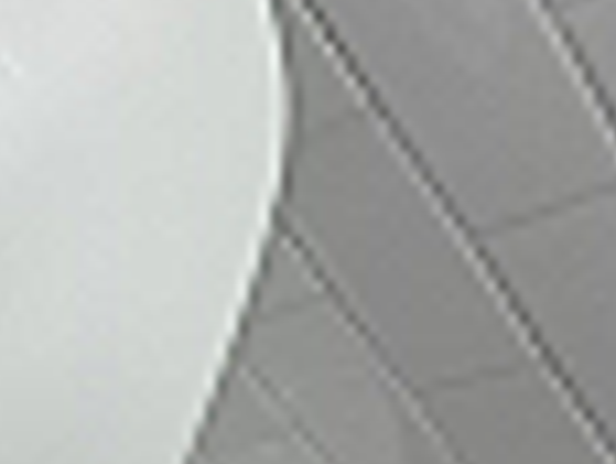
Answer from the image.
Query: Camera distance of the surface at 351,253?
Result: Depth: 47.6 centimetres.
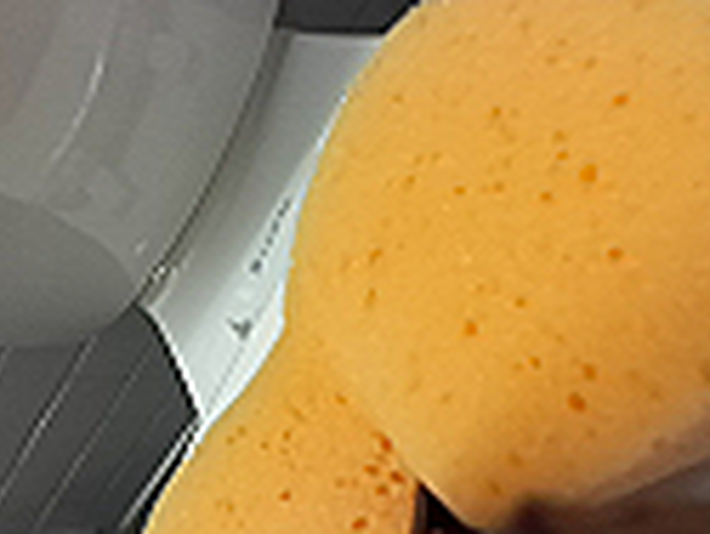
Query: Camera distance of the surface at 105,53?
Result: Depth: 26.2 centimetres.
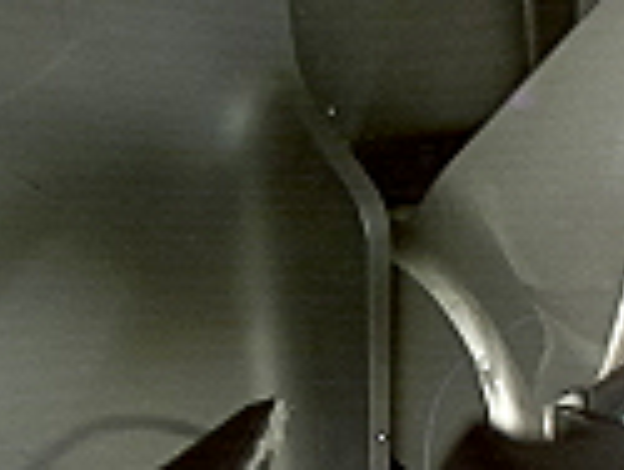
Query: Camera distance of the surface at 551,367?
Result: Depth: 12.6 centimetres.
